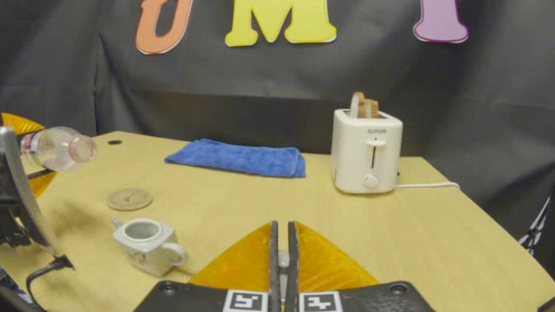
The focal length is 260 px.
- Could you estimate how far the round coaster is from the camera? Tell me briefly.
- Roughly 41.6 cm from the viewpoint.
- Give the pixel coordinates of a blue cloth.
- (235, 157)
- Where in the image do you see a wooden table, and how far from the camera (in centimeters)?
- (427, 232), 32.3 cm
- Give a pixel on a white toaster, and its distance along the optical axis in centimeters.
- (365, 161), 45.1 cm
